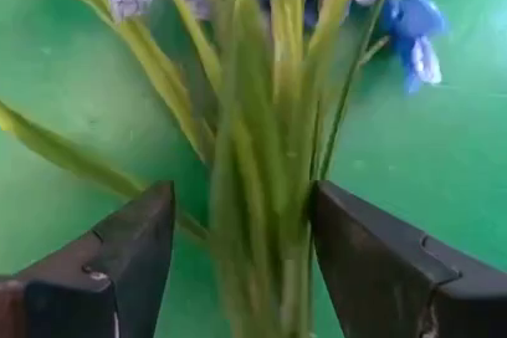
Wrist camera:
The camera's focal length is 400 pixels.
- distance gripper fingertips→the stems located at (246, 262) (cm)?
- Estimated at 1.7 cm.
